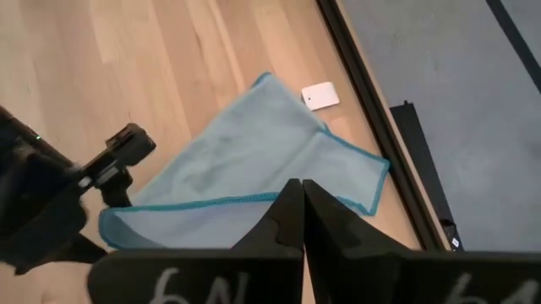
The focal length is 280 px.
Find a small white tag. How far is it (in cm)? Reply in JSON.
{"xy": [319, 96], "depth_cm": 40.0}
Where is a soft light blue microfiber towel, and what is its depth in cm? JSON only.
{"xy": [265, 144], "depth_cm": 38.3}
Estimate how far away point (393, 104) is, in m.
1.287
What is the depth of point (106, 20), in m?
0.414
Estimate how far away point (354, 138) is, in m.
0.389
